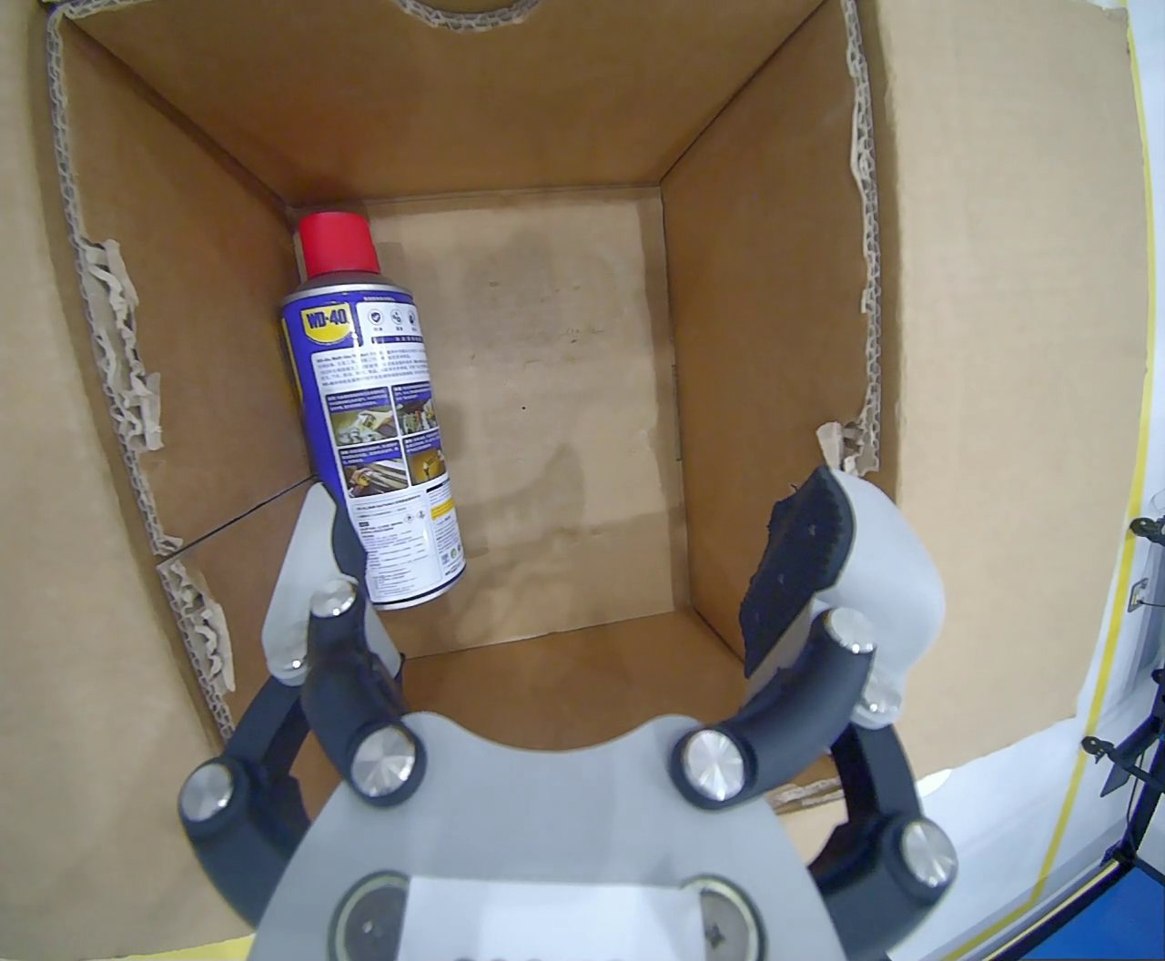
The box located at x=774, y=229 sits 7 inches from the camera.
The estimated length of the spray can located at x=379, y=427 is 8 inches.
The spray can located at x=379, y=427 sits 8 inches from the camera.
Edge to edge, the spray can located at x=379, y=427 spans 2 inches.
